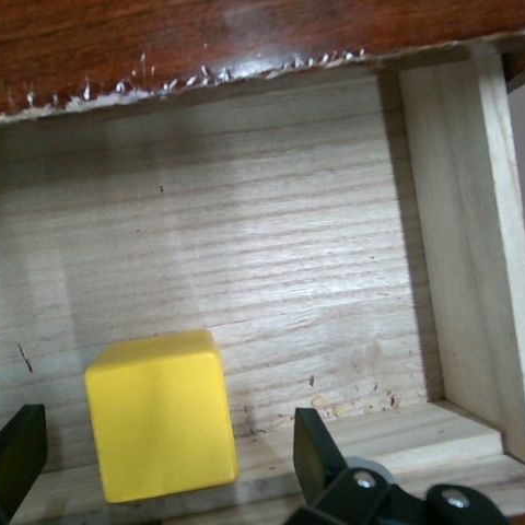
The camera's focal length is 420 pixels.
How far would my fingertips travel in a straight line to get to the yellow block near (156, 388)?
Approx. 2.0 centimetres.
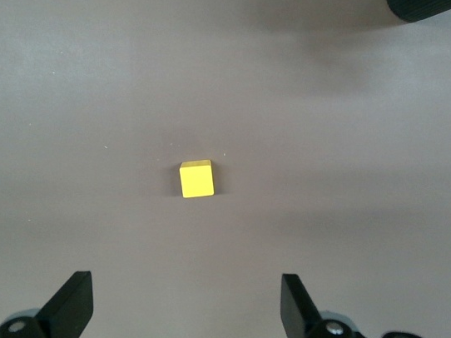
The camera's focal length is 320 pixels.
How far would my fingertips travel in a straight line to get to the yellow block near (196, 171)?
Approx. 34.2 centimetres.
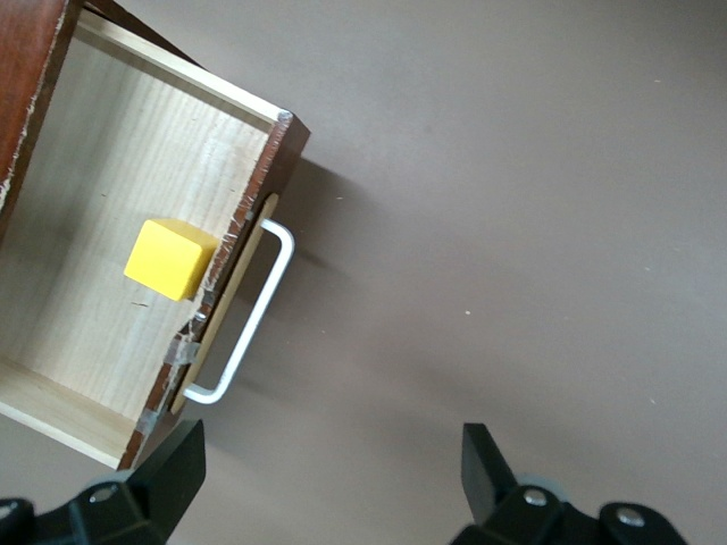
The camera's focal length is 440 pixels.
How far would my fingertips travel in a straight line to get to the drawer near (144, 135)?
Approx. 33.2 centimetres.
